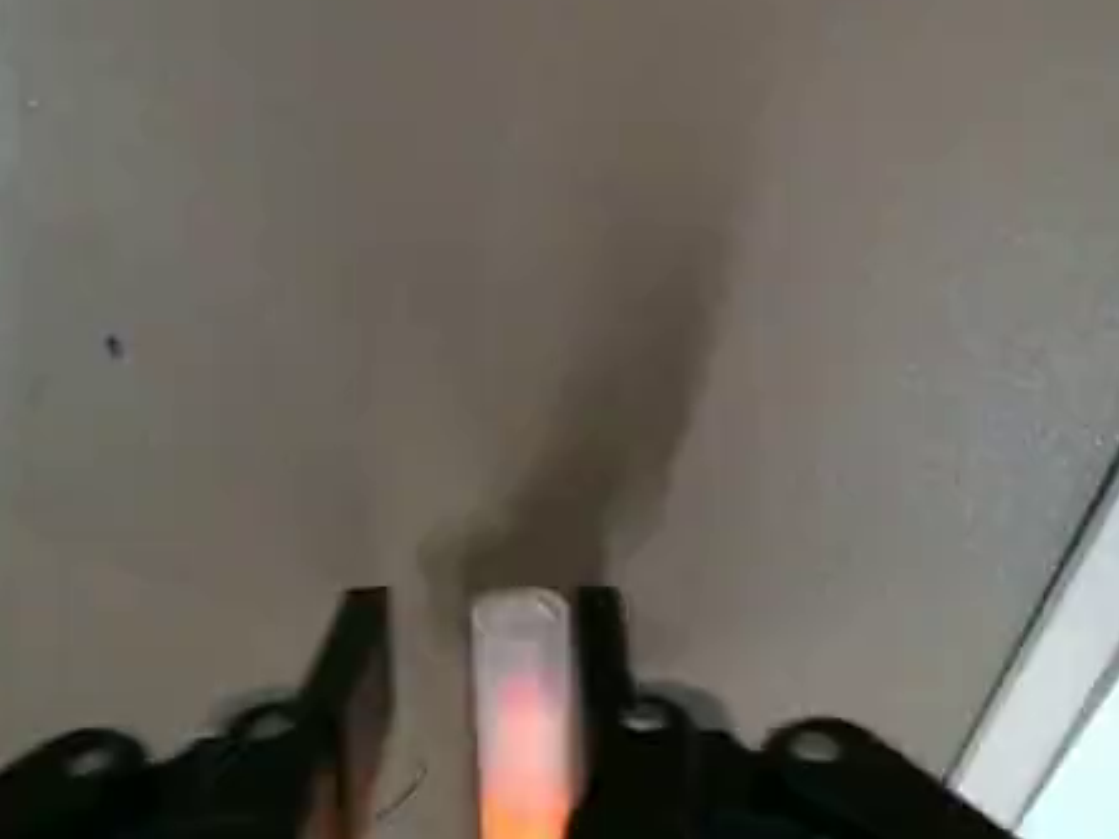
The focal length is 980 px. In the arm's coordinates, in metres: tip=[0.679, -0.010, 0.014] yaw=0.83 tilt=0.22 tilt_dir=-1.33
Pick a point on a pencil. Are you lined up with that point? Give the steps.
Pencil: at (526, 741)
Spot straight below the gripper: (496, 597)
Gap right in the image: about 0.005 m
Gap up in the image: about -0.026 m
Image right, in the arm's axes = (cos(yaw), sin(yaw)) = (cos(0.83), sin(0.83)) = (0.675, 0.738)
Image up, in the arm's axes = (-sin(yaw), cos(yaw)) = (-0.738, 0.675)
Move = gap right * image right + gap up * image up = 0.005 * (0.675, 0.738) + (-0.026) * (-0.738, 0.675) = (0.023, -0.014) m
New position = tip + move = (0.679, -0.010) + (0.023, -0.014) = (0.702, -0.024) m
Distance to move = sqrt(0.023^2 + (-0.014)^2) = 0.027 m
Lined up (within 0.02 m)? 0.027 >= 0.02, so no
